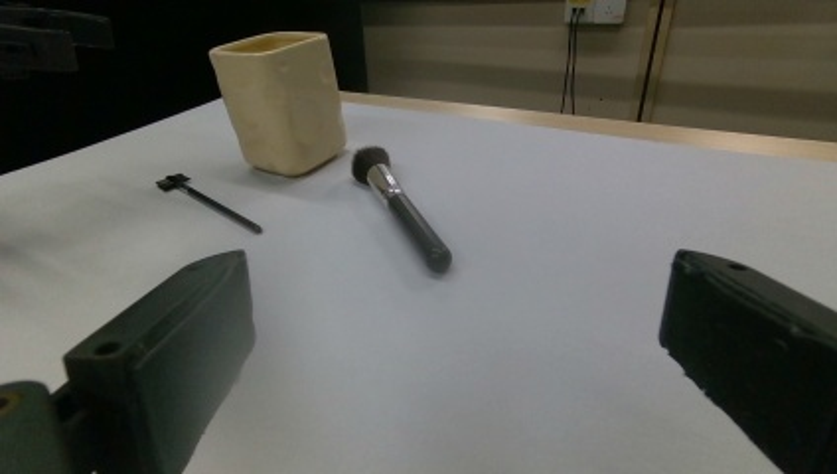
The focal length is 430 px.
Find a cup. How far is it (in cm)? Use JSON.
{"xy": [281, 97], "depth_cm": 34.7}
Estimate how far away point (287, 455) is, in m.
0.175
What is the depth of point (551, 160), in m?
0.371
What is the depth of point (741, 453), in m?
0.159
